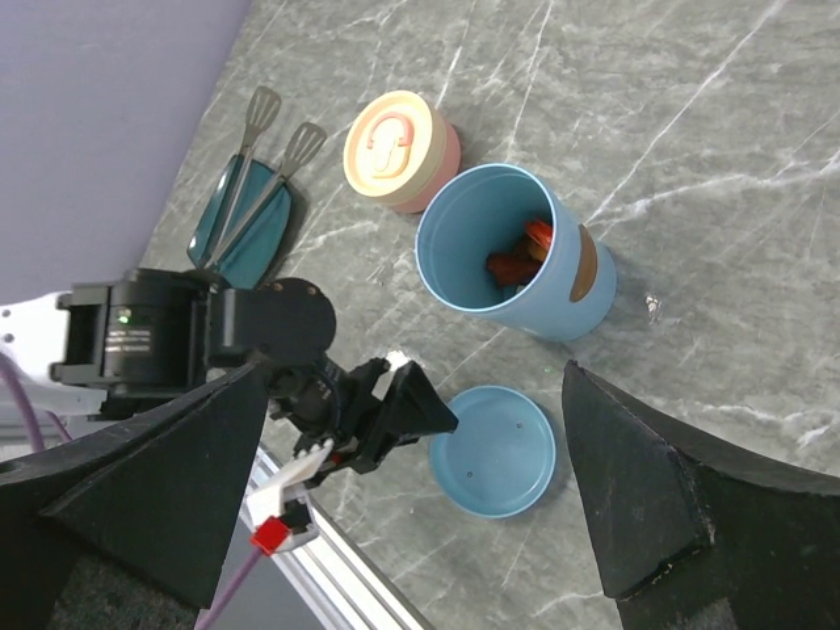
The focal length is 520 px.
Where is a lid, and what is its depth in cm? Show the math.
Location: (395, 138)
Edge pixels: (370, 196), (419, 96)
Size in pixels = sqrt((419 - 370)^2 + (196 - 96)^2) = 111 px
Actual size: about 11.2 cm
Depth = focal length * actual size / size in pixels = 520 * 11.2 / 111 = 52.5 cm
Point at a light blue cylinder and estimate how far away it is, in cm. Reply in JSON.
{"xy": [474, 219], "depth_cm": 42.0}
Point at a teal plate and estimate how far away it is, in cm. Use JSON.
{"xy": [246, 263], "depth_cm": 70.5}
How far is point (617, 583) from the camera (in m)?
0.10
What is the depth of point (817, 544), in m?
0.05
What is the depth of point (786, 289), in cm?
38.0
